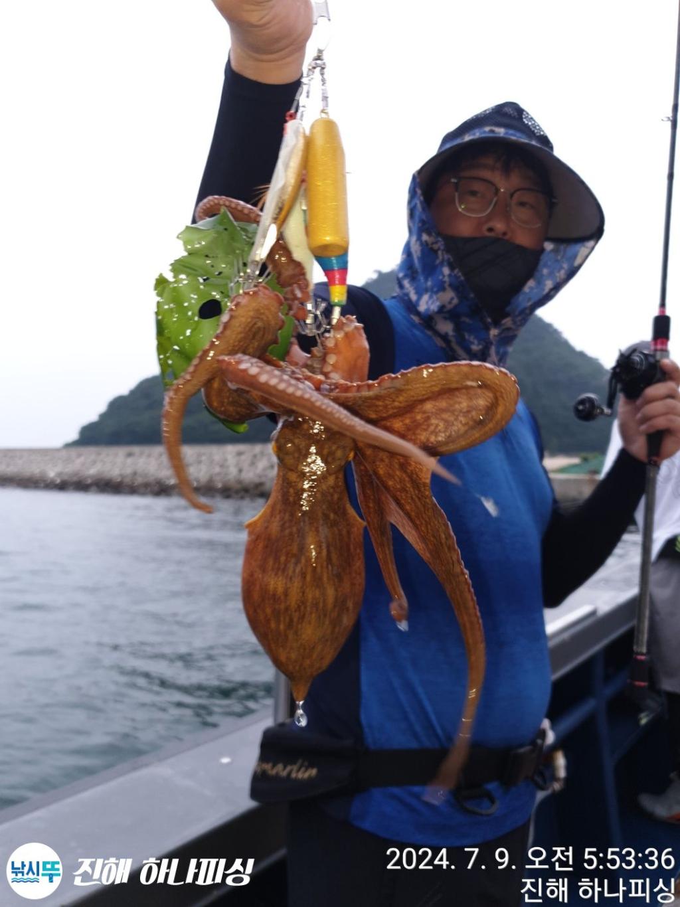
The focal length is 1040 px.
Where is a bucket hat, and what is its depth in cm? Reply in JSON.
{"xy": [538, 144], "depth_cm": 135.1}
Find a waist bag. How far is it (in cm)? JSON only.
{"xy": [372, 767], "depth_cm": 131.4}
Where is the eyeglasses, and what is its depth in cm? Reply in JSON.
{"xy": [489, 194], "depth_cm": 140.4}
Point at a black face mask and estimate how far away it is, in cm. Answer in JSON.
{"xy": [493, 269], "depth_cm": 136.0}
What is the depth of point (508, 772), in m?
1.37
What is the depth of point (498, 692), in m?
1.37
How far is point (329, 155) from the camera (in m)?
0.86
